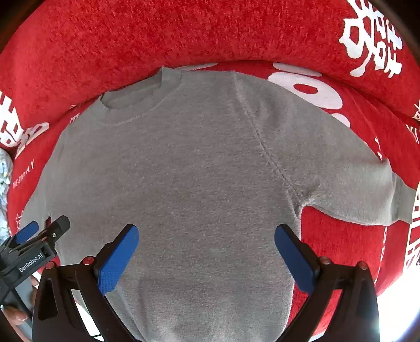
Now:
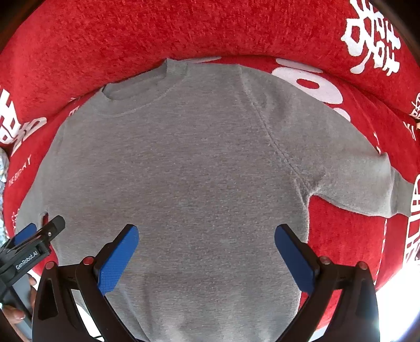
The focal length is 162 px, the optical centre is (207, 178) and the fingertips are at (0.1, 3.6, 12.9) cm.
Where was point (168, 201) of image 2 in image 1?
[161, 211]
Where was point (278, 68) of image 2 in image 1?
[275, 73]
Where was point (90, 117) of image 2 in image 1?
[90, 126]
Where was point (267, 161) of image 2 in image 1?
[258, 171]
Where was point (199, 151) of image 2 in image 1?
[191, 162]
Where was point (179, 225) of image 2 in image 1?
[171, 233]
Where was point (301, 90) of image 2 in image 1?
[297, 95]
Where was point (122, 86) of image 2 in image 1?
[120, 95]
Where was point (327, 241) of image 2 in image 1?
[321, 251]
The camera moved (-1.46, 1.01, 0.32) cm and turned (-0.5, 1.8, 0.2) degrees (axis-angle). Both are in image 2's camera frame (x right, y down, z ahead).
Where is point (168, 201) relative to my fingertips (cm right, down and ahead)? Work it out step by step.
Same point in image 1: (161, 211)
Lens distortion: too large to triangulate
Depth by eye ~ 16.8 cm
Right of the camera ~ -4.2 cm
Down from the camera ~ 2.4 cm
From the fingertips = (right, down, depth) - fingertips = (-4.2, 2.4, 16.8) - (0.1, 3.6, 12.9) = (-4.3, -1.2, 3.9) cm
Between the fingers? no
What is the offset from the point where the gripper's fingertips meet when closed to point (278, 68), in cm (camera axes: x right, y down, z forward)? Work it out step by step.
Same point in image 1: (275, 73)
Lens distortion: too large to triangulate
Depth by eye ~ 19.5 cm
Right of the camera ~ 11.4 cm
Down from the camera ~ -17.6 cm
From the fingertips = (right, down, depth) - fingertips = (11.4, -17.6, 19.5) - (0.1, 3.6, 12.9) = (11.3, -21.2, 6.6) cm
Between the fingers? no
